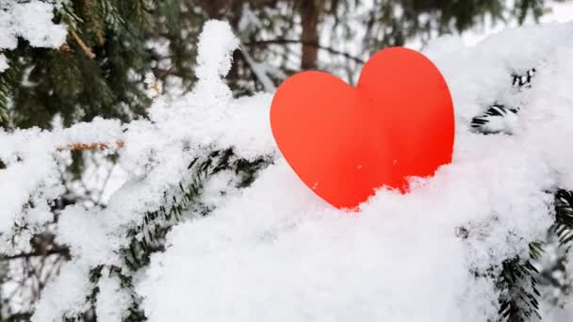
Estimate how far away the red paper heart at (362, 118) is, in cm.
42.1
